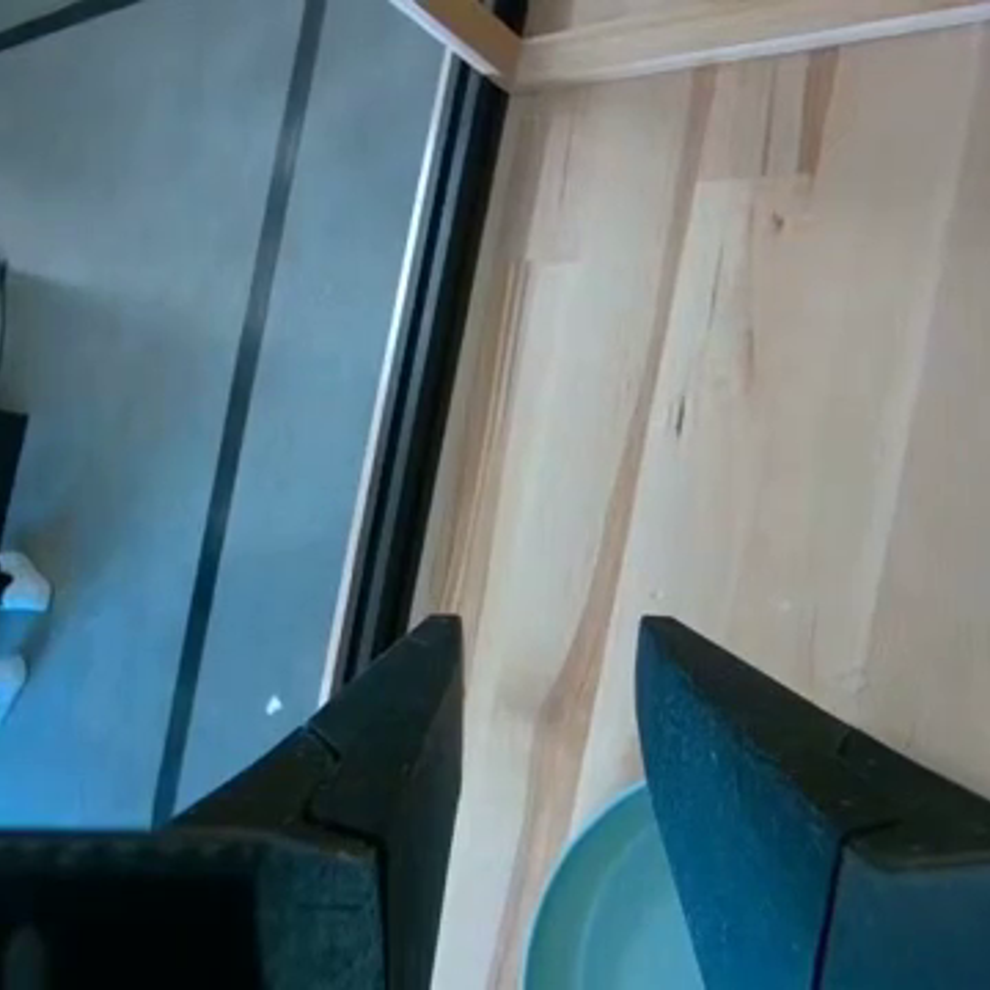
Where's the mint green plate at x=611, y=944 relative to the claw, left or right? Right.
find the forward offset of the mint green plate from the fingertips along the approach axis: 0.140 metres.
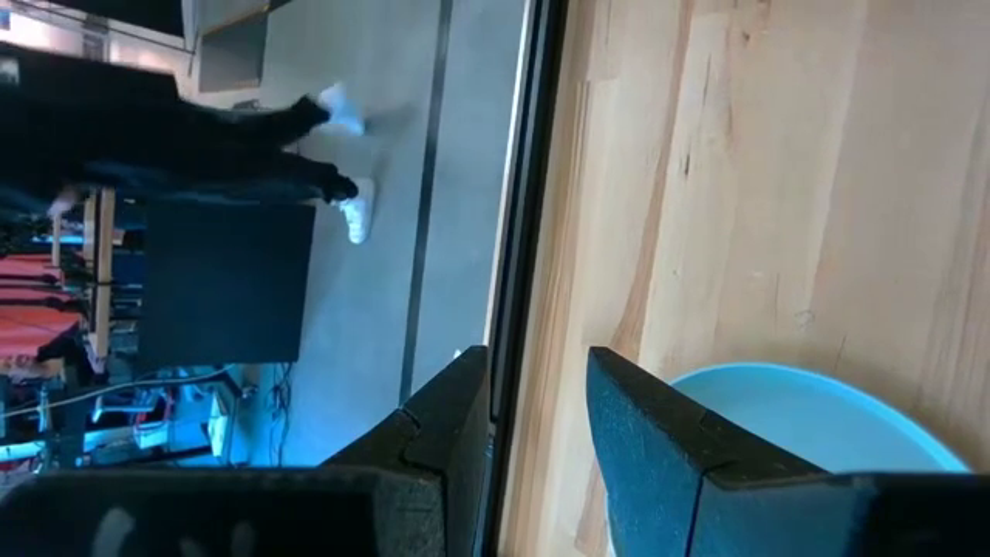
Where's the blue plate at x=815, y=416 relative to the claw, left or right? Right.
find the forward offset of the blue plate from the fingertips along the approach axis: 0.108 metres.
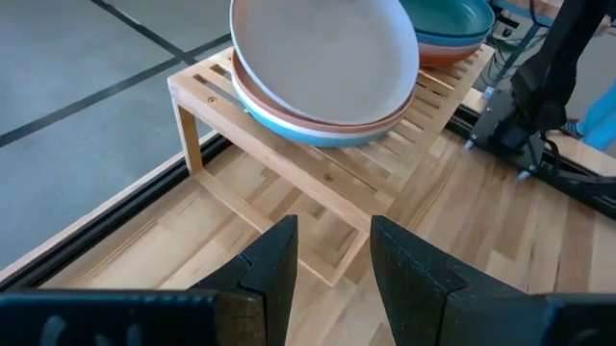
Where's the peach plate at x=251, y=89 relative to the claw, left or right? Left.
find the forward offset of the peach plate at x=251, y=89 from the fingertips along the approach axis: 0.185 metres.
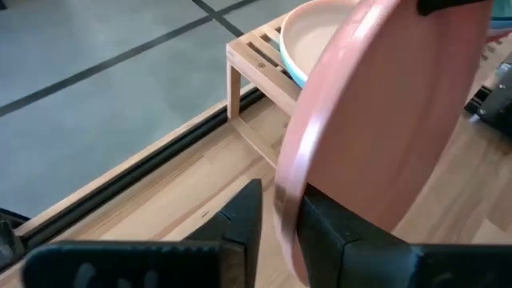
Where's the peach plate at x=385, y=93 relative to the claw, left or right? Right.
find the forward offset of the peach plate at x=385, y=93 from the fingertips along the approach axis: 0.055 metres.
